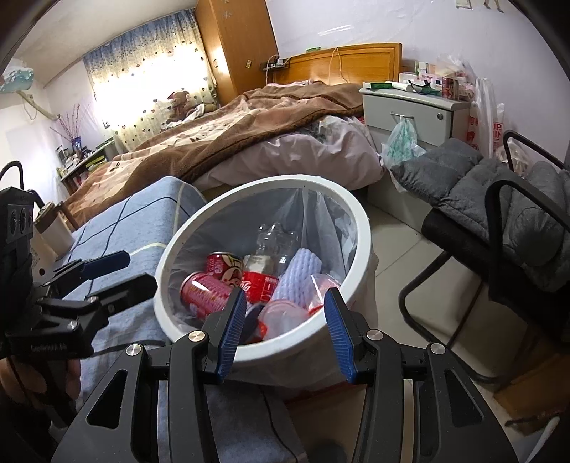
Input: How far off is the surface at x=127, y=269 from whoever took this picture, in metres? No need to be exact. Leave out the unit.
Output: 0.25
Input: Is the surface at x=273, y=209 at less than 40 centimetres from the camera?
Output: yes
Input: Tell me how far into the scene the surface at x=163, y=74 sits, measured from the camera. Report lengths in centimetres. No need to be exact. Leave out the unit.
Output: 179
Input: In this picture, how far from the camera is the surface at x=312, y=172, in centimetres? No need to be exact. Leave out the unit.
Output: 77
